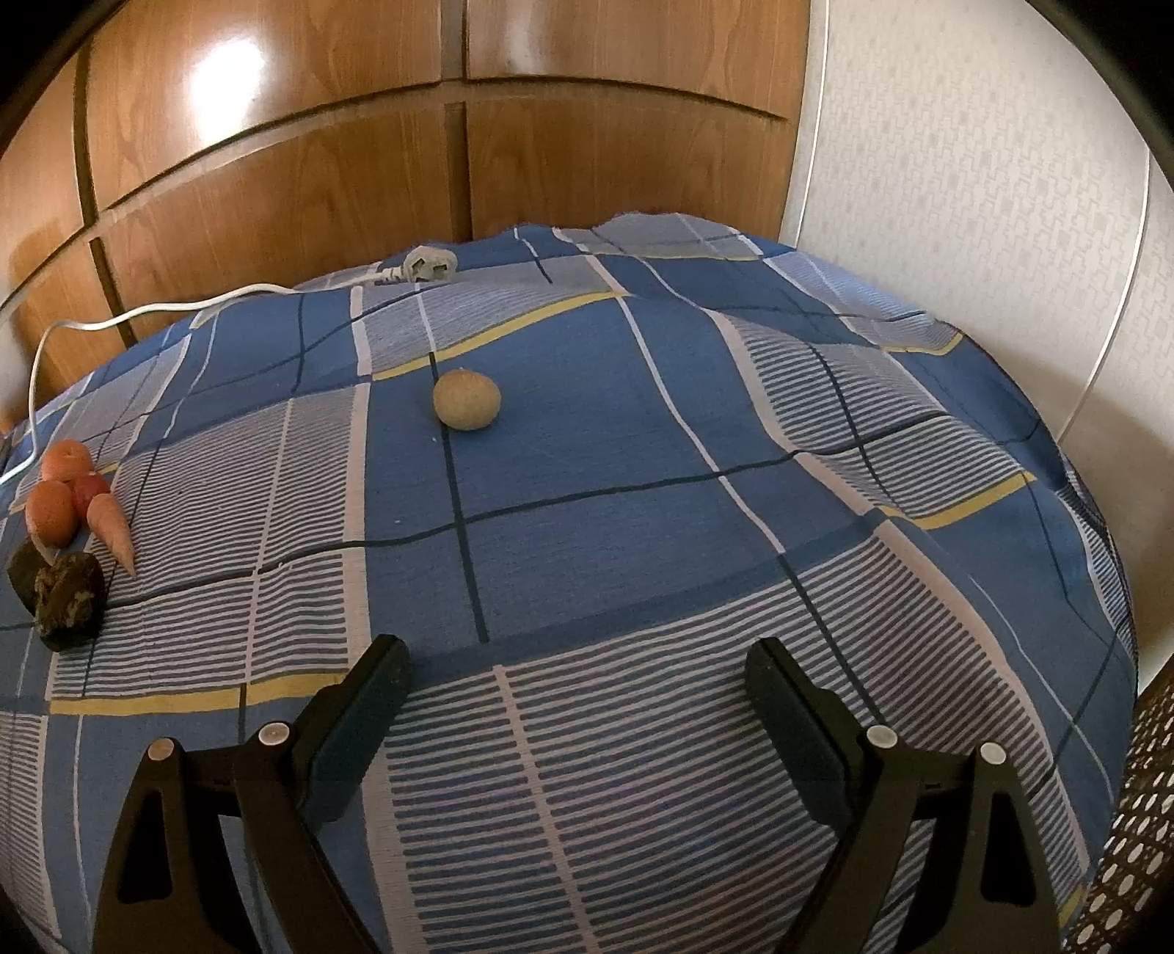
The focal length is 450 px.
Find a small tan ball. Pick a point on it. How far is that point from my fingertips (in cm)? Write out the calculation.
Where the fingertips would meet: at (580, 636), depth: about 12.9 cm
Small tan ball: at (467, 398), depth: about 16.6 cm
Ahead = object depth - fingertip depth = 16.6 - 12.9 = 3.7 cm
Right of the fingertips: about -4.3 cm
Down from the fingertips: about -8.0 cm
Straight-line distance = sqrt(ahead^2 + right^2 + down^2) = sqrt(3.7^2 + (-4.3)^2 + (-8.0)^2) = 9.8 cm
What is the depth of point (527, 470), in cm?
16.2
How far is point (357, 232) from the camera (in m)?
0.324
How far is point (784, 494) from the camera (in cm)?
15.7
